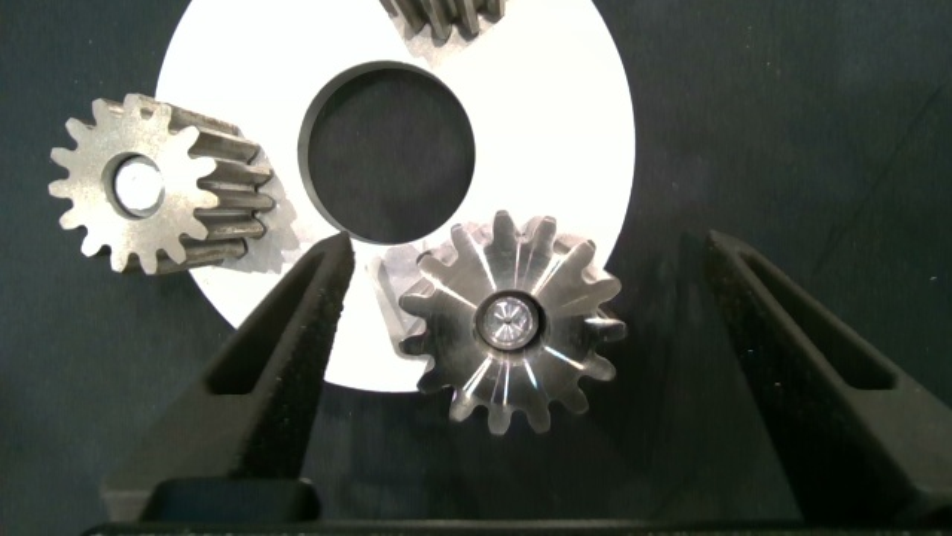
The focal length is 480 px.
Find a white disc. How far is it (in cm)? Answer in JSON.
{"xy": [262, 54], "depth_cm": 13.0}
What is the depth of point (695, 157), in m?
0.135
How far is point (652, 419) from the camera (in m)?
0.144
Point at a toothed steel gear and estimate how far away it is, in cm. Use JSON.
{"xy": [510, 292], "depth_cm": 10.7}
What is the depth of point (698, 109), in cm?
13.3
